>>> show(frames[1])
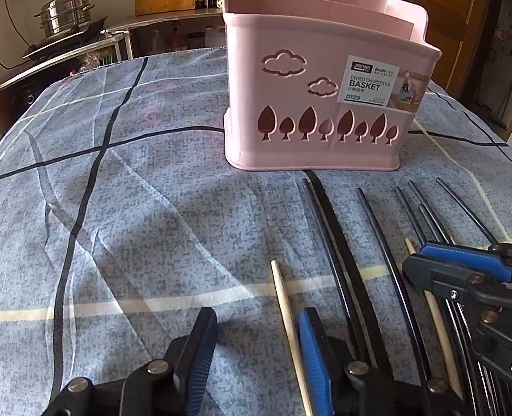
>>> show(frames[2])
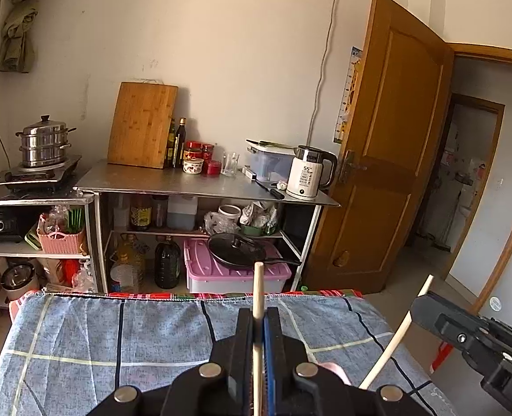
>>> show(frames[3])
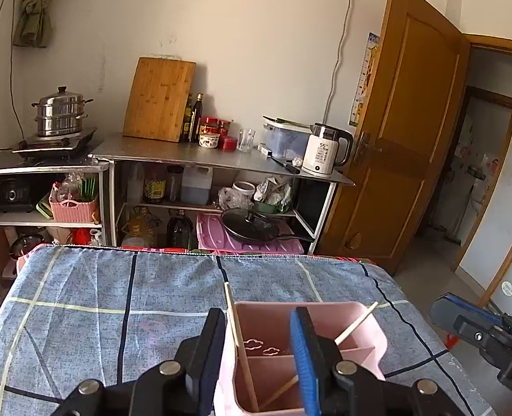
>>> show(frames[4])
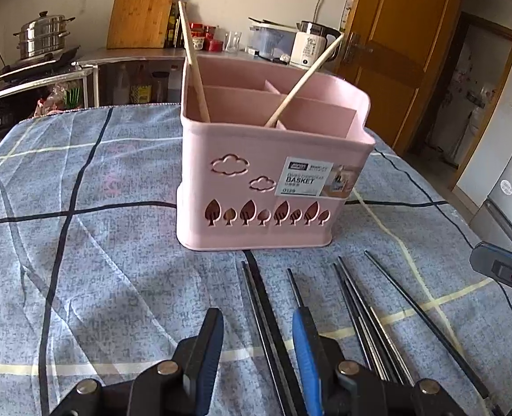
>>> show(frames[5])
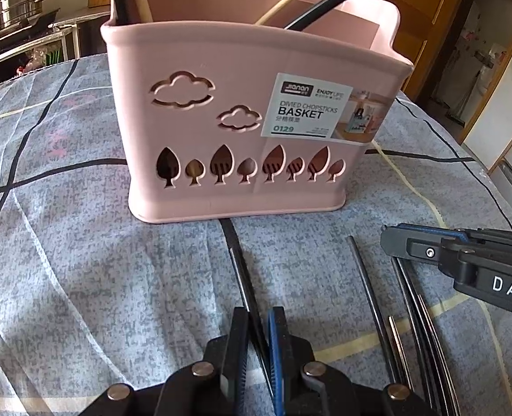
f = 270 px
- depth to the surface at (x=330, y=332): 12 cm
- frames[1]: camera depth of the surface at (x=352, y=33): 13 cm
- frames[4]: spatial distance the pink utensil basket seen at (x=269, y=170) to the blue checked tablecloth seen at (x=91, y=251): 15 cm
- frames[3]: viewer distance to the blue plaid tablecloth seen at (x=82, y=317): 31 cm
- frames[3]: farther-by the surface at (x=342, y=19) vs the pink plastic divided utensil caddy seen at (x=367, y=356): 111 cm
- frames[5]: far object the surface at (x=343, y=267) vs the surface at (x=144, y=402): The surface at (x=343, y=267)
